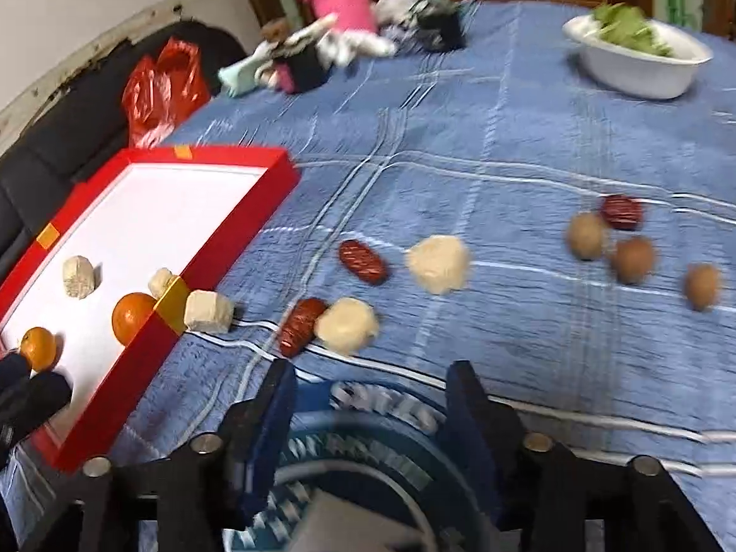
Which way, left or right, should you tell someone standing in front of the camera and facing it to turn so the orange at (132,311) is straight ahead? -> right
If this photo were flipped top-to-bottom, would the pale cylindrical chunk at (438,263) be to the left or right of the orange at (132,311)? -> right
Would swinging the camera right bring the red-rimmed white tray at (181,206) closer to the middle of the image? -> no
